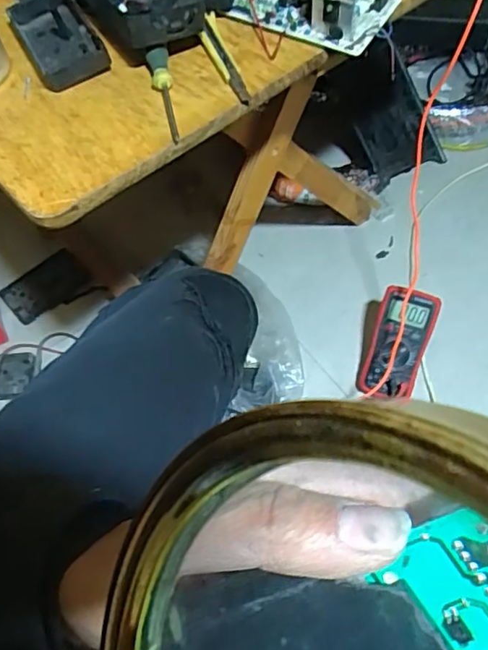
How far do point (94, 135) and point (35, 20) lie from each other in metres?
0.175

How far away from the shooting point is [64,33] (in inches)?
22.74

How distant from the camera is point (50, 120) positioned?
52.7 centimetres

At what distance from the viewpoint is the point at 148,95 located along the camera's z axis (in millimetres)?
538

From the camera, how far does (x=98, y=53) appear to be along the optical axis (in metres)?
0.541

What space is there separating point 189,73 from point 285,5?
0.408ft

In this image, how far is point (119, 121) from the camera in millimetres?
519

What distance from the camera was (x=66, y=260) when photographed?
44.16 inches

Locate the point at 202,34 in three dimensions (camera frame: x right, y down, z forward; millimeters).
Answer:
(-39, -278, 548)

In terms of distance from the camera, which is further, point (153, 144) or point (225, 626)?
point (153, 144)

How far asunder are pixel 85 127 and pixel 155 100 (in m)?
0.070

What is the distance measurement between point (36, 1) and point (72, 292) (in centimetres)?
58.4

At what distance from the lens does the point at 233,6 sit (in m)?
0.579

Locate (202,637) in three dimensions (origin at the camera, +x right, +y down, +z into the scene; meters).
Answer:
(-0.006, 0.047, 0.083)

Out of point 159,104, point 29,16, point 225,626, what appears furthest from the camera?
point 29,16

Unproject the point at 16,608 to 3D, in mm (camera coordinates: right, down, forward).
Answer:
(-97, 121, 243)

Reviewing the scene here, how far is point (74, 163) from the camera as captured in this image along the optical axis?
49.7 cm

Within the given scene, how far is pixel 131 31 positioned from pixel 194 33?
0.190 ft

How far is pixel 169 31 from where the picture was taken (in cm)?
52.7

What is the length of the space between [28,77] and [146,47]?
12.2 centimetres

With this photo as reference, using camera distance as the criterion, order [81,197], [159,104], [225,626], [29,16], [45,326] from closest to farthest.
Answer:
1. [225,626]
2. [81,197]
3. [159,104]
4. [29,16]
5. [45,326]

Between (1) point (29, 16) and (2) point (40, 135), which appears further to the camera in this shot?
(1) point (29, 16)

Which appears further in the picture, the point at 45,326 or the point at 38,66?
the point at 45,326
